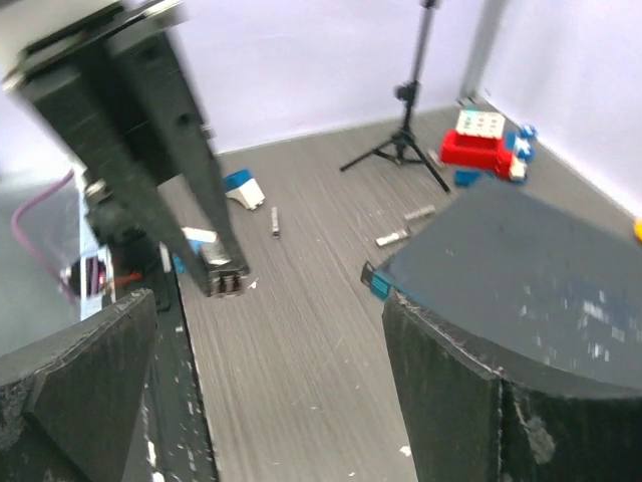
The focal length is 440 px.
relative depth the surface at (372, 277) wrt the surface at (371, 454) - 12 centimeters
